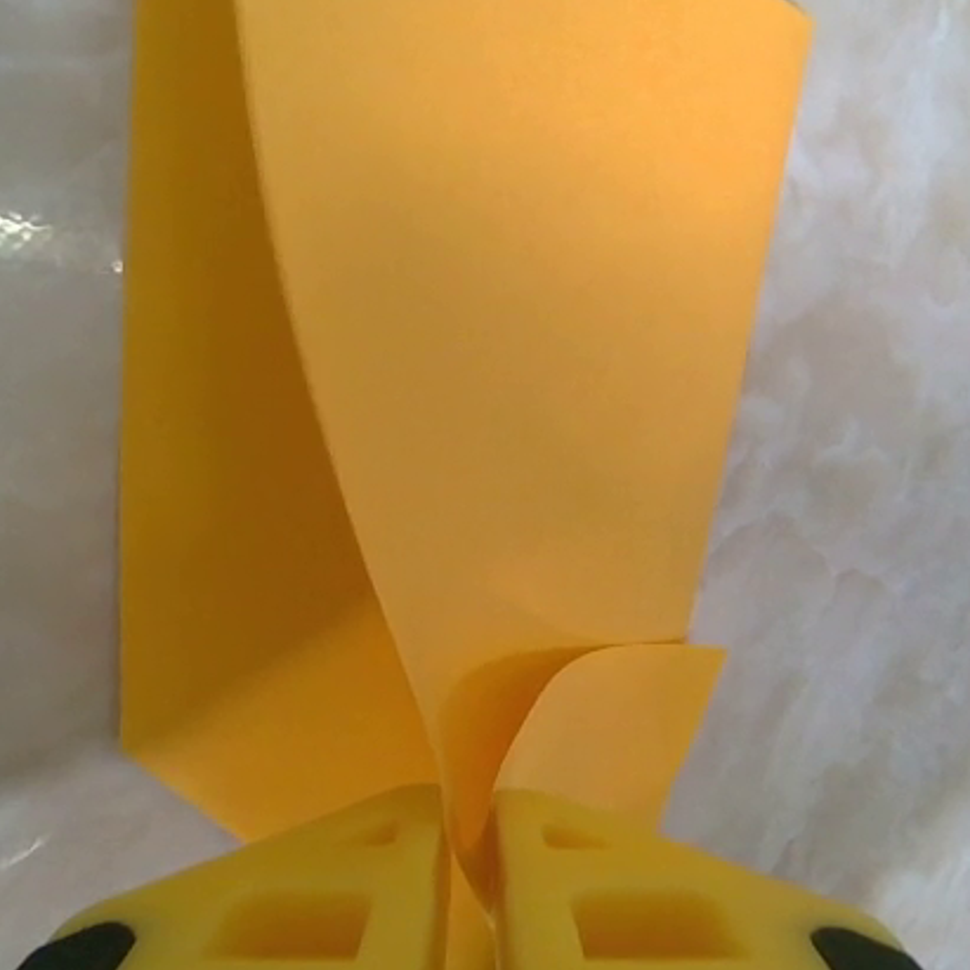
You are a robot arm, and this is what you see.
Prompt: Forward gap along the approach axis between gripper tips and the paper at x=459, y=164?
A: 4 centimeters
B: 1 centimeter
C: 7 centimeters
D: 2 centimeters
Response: A: 4 centimeters

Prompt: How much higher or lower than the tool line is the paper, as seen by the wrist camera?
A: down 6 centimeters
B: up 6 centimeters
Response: B: up 6 centimeters

